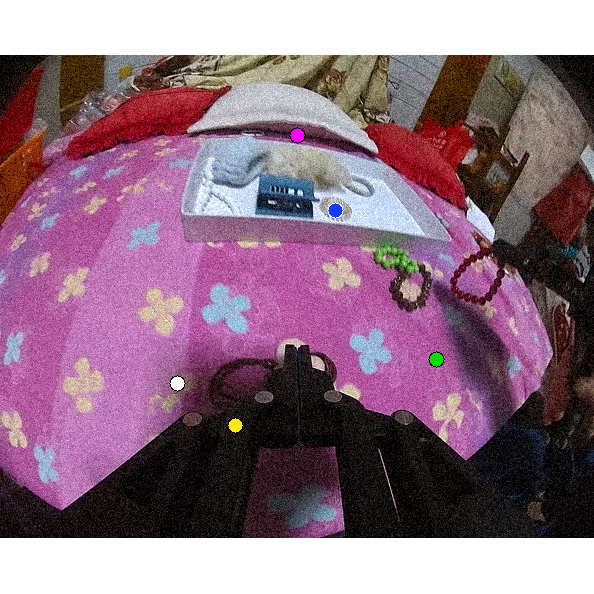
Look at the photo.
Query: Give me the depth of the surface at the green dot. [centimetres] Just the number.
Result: 18.4
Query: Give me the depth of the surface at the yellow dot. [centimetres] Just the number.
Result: 6.3
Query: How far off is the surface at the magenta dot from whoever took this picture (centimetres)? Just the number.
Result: 44.1
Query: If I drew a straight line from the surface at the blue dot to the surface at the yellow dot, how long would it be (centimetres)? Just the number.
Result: 26.5
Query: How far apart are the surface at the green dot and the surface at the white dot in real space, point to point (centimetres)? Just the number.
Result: 22.0
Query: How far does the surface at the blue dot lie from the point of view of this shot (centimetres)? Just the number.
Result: 27.0
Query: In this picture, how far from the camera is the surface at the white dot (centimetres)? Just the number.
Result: 12.9
